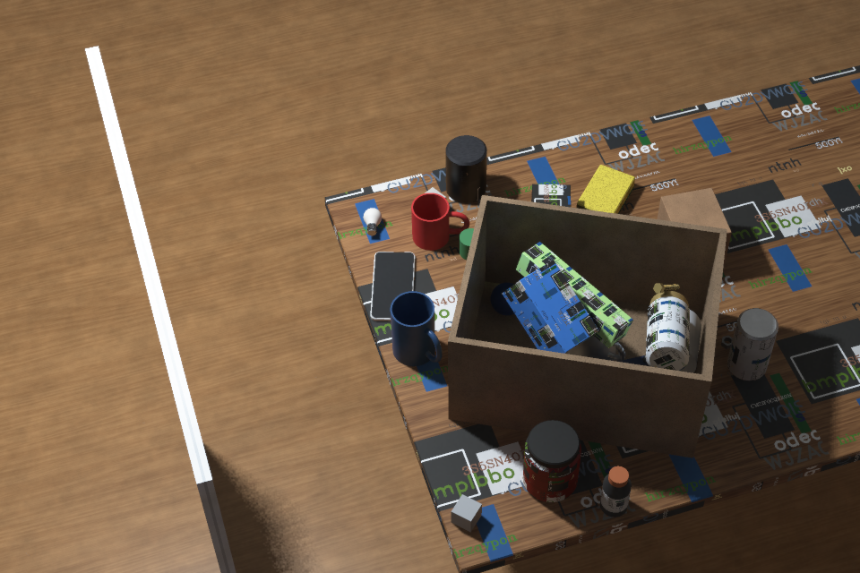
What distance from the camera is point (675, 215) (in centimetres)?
259.7

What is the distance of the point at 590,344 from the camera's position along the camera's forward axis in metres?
2.422

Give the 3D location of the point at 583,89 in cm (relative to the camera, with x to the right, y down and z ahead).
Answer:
(39.8, -51.1, 389.4)

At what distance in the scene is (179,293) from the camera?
11.506 feet

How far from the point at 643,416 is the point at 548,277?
0.264 metres

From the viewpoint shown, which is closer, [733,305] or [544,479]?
[544,479]

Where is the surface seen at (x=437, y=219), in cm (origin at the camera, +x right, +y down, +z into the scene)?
(1.3, -11.6, 262.2)

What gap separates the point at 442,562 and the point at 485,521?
75.3 centimetres

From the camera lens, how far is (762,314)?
2.435 metres

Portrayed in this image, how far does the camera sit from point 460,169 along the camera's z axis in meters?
2.674

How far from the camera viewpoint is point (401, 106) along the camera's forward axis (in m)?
3.866

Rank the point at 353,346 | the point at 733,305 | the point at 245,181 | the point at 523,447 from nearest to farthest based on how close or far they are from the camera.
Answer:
the point at 523,447 → the point at 733,305 → the point at 353,346 → the point at 245,181

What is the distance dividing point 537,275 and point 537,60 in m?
1.731

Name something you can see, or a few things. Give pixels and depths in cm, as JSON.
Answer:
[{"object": "block", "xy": [466, 513], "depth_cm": 232.0}, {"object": "sponge", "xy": [606, 191], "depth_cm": 272.3}]

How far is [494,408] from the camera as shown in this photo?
2415 millimetres

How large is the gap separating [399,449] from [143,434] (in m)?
0.560

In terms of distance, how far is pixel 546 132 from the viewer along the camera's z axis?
12.477 ft

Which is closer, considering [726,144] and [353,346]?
[726,144]
